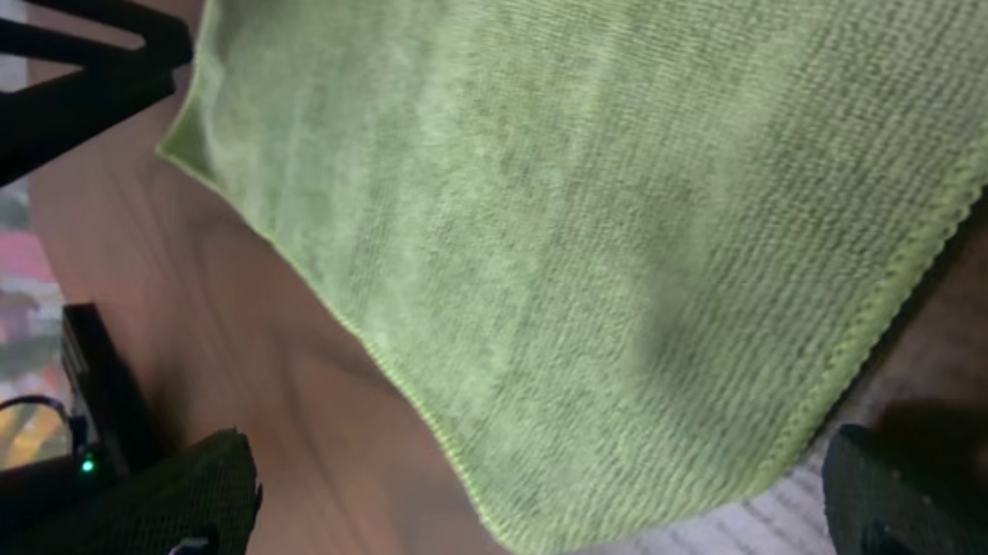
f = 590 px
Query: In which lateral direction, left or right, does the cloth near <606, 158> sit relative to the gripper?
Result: right
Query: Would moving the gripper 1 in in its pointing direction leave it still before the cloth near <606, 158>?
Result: yes
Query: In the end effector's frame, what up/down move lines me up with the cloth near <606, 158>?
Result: up: 1.5 in
